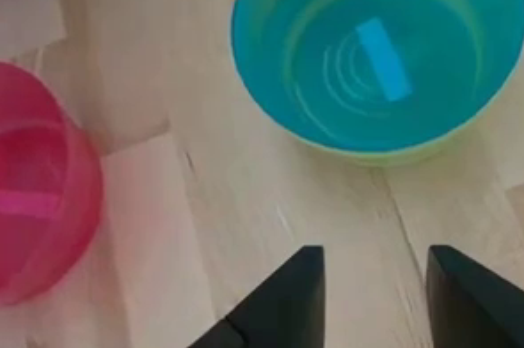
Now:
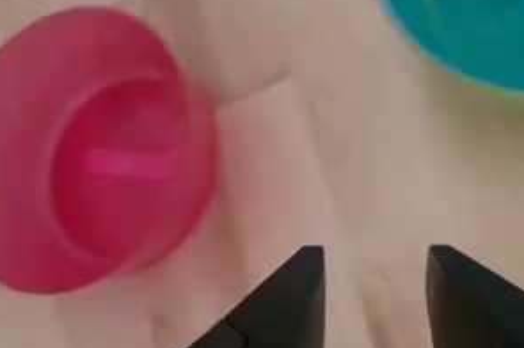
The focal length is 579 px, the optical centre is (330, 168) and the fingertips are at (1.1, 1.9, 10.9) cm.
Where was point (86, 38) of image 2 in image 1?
out of view
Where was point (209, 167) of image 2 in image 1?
[93, 206]
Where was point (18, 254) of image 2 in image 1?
out of view
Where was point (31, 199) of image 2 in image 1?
out of view
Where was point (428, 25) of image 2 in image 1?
[285, 91]
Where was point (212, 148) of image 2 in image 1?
[96, 189]
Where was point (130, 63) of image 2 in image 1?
[25, 112]
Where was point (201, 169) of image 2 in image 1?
[84, 207]
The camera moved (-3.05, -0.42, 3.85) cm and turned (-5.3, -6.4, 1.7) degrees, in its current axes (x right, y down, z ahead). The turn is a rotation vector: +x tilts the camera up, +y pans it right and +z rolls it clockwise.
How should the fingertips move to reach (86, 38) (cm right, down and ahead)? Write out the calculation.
Match in image 1: out of view, so can't triangulate
Estimated depth ≈ 25.6 cm
Right of the camera = (x - centre x) * depth / focal length = (86 - 330) * 25.6 / 579 = -10.8 cm
Down from the camera = (y - centre y) * depth / focal length = (38 - 168) * 25.6 / 579 = -5.7 cm
Offset = (right, down, depth) - fingertips = (-10.8, -5.7, 25.6) - (1.1, 1.9, 10.9) = (-11.9, -7.6, 14.7) cm
Is that point where the fingertips would close? no
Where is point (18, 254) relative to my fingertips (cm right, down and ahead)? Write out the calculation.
Match in image 1: out of view, so can't triangulate
Estimated depth ≈ 24.4 cm
Right of the camera ≈ -13.3 cm
Down from the camera ≈ 3.7 cm
Offset = (right, down, depth) - fingertips = (-13.3, 3.7, 24.4) - (1.1, 1.9, 10.9) = (-14.4, 1.8, 13.5) cm
Is that point where the fingertips would close? no
